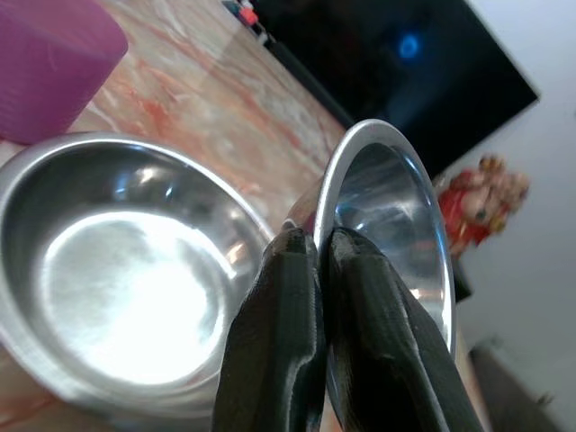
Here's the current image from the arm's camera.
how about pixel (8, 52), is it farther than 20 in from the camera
No.
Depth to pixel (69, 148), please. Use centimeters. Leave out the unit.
17.8
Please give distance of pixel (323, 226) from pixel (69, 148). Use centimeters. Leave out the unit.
15.0
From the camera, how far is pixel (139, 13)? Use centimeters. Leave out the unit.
46.6
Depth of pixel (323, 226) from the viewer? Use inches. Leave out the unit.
3.7
